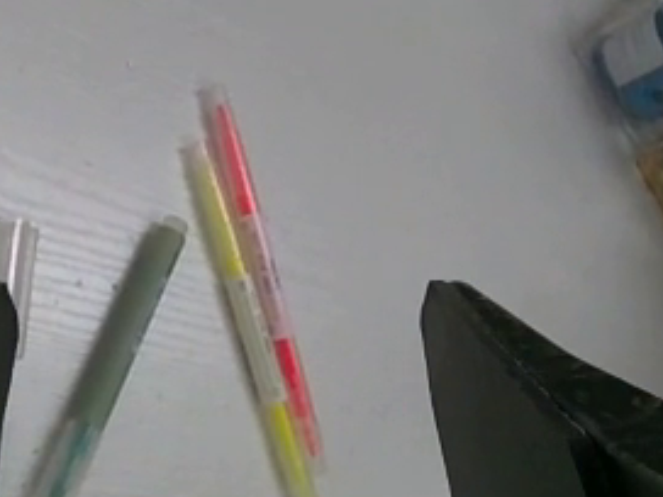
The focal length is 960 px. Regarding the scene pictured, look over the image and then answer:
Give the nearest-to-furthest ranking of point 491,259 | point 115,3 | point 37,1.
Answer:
point 37,1, point 115,3, point 491,259

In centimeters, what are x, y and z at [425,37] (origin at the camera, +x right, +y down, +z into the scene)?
(4.5, -10.2, 46.3)

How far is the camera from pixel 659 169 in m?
0.557

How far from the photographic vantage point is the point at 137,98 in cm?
34.3

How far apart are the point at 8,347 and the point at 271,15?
28.1 cm

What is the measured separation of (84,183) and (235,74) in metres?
0.087

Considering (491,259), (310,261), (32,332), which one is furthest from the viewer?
(491,259)

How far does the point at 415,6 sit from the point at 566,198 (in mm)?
131

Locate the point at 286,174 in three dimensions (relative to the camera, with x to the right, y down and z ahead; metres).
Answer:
(-0.019, -0.030, 0.383)

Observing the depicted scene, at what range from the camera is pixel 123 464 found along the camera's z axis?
0.309 metres

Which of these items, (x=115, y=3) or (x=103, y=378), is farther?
(x=115, y=3)

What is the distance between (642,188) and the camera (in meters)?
0.562

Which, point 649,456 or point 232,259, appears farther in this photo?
point 232,259

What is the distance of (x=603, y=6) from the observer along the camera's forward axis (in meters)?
0.584

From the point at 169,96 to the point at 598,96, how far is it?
29.5cm

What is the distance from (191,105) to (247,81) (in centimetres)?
3.2

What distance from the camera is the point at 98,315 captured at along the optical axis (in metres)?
0.314

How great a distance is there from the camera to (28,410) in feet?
0.955

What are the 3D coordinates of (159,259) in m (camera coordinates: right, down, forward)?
(-0.060, 0.004, 0.328)

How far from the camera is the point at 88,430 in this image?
0.297m

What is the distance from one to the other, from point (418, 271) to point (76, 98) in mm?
170

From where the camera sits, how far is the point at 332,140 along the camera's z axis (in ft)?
1.330

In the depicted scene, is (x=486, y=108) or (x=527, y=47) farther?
(x=527, y=47)
